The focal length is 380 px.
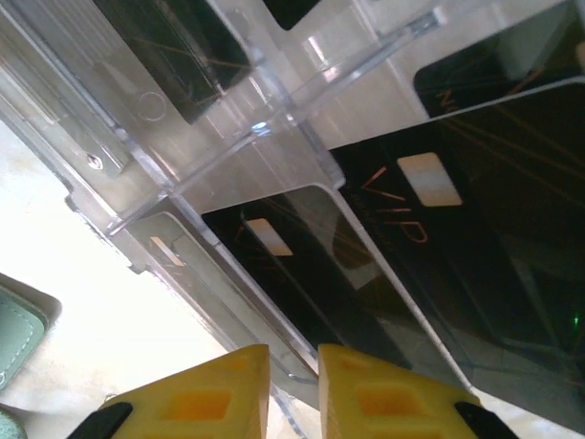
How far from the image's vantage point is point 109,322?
131 mm

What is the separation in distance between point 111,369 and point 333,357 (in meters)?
0.095

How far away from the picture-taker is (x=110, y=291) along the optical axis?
128mm

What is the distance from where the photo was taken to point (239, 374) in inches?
2.92

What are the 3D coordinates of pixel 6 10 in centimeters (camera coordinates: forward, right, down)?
(10.2, -7.9, -5.8)

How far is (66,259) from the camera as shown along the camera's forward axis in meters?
0.123

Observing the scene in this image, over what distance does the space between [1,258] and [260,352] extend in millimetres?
93

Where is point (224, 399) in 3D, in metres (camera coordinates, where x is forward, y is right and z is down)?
(0.069, -0.013, 0.033)

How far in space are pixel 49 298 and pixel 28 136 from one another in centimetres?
5.3

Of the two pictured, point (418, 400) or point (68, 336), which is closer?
point (418, 400)

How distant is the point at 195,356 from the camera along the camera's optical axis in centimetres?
14.1

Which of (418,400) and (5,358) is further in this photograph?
(5,358)

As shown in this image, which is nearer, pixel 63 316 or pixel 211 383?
pixel 211 383

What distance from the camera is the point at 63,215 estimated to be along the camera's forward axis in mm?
119

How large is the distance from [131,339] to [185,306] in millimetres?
23

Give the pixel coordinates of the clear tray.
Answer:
[273, 149]

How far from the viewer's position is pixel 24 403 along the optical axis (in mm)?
131

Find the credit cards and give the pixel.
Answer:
(483,274)

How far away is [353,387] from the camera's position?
0.228 ft
